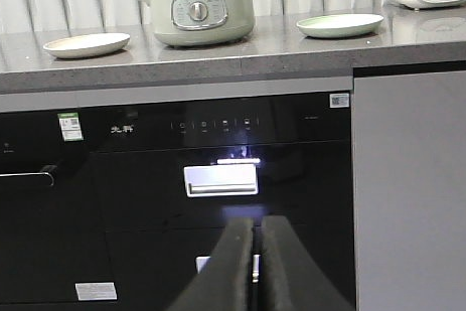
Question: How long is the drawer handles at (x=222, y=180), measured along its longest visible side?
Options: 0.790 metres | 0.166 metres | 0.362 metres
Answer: 0.166 metres

